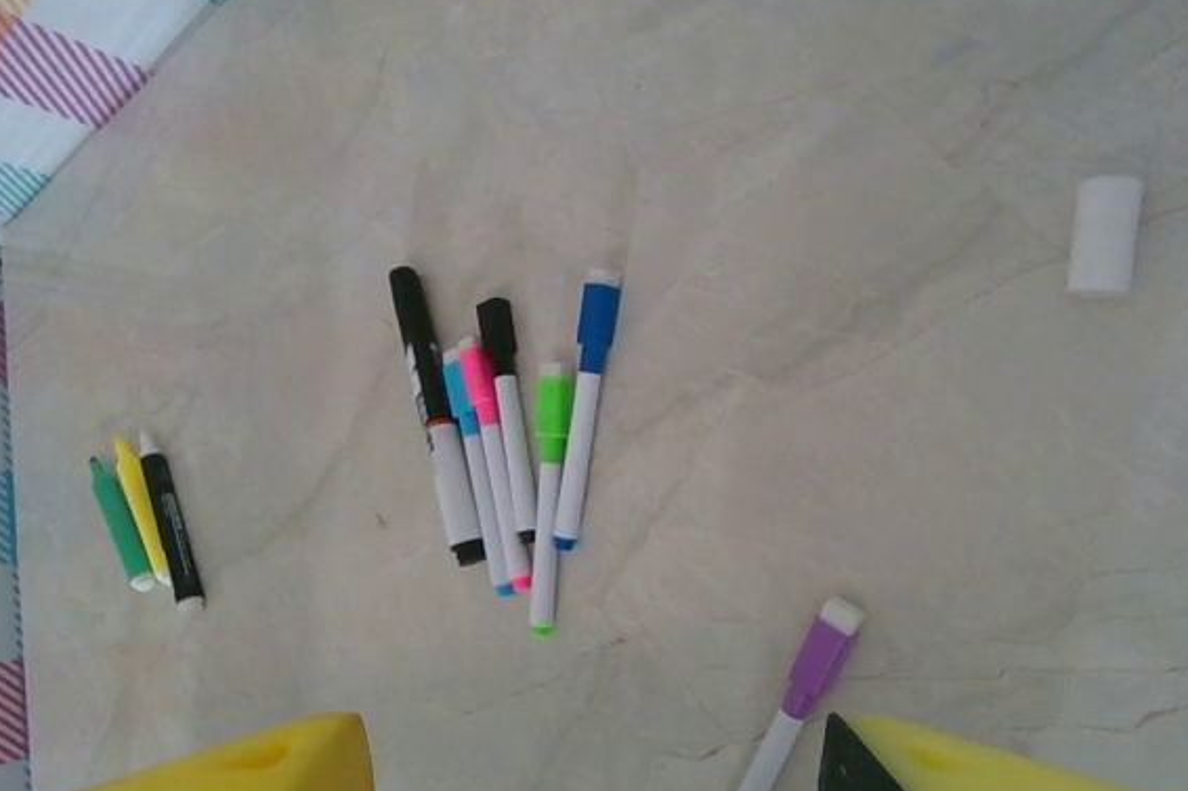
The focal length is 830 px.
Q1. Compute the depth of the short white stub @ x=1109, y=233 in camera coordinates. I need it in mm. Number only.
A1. 227

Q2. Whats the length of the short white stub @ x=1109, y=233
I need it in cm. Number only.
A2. 3.3

